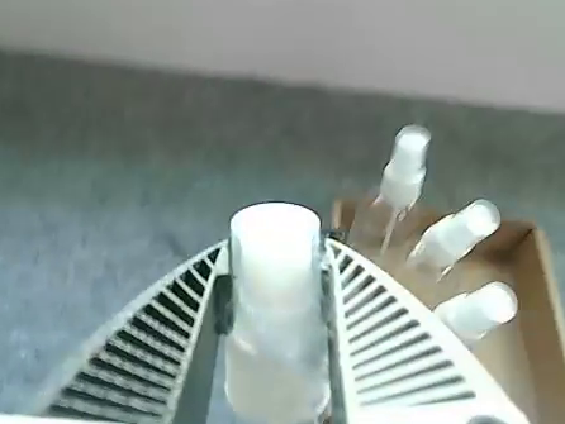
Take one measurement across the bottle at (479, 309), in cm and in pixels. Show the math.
Real span: about 1.9 cm
Endpoints: (468, 294), (492, 328)
Span in the image = sqrt((492 - 468)^2 + (328 - 294)^2) = 42 px
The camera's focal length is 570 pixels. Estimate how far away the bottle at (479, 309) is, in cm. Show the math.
Depth = focal length * real span / span in the image = 570 * 1.9 / 42 = 25.8 cm
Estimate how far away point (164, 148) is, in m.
0.49
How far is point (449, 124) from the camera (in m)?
0.54
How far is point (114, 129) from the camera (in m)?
0.51
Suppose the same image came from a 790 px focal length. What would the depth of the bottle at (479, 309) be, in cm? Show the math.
Depth = focal length * real span / span in the image = 790 * 1.9 / 42 = 35.7 cm
